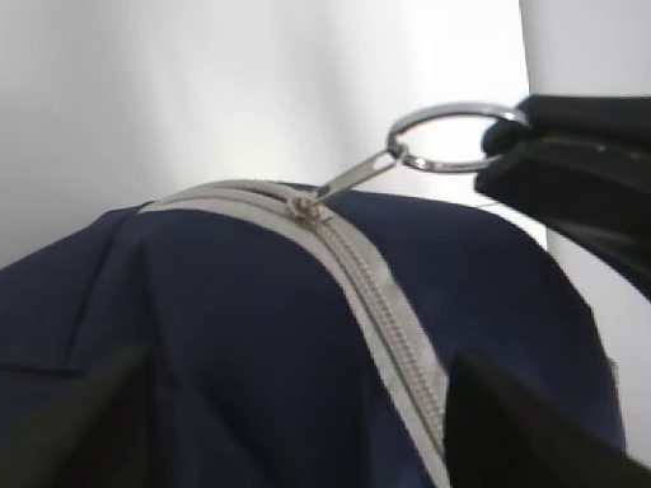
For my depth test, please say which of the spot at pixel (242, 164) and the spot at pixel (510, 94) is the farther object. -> spot at pixel (510, 94)
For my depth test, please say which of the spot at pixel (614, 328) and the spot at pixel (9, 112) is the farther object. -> spot at pixel (614, 328)
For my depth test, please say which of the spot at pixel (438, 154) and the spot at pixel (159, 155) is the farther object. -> spot at pixel (438, 154)
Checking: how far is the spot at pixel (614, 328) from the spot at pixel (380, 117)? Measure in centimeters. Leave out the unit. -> 39.0
